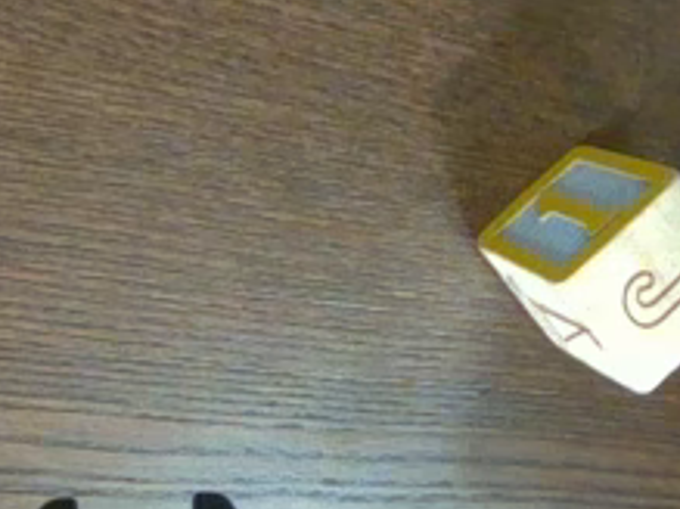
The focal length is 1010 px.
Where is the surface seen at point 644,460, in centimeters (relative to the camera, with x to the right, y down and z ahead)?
(6.6, 4.6, 24.5)

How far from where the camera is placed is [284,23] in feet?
0.609

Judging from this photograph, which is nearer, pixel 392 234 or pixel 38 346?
pixel 38 346

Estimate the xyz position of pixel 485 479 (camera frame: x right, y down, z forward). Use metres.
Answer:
(0.030, 0.048, 0.230)

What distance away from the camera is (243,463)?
20.7 cm

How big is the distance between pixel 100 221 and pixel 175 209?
0.047 ft

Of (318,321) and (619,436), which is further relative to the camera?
(619,436)

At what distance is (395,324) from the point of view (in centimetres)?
21.2

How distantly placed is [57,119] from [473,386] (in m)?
0.105

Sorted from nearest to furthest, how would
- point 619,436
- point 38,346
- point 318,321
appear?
point 38,346 < point 318,321 < point 619,436

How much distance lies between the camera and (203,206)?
189 millimetres

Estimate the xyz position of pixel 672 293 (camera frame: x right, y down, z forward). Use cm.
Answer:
(5.8, 0.7, 19.5)

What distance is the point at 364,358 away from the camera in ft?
0.693

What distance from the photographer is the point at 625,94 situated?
0.218m

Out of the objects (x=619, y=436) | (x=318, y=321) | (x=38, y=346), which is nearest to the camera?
(x=38, y=346)

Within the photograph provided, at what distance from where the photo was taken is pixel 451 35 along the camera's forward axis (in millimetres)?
199

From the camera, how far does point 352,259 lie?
0.204m

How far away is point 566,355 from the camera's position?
0.753 feet

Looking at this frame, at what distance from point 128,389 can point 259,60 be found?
0.068 meters

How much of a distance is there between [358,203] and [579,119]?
0.162 ft

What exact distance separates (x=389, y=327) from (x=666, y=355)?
0.165 ft

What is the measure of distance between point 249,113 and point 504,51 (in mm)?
53
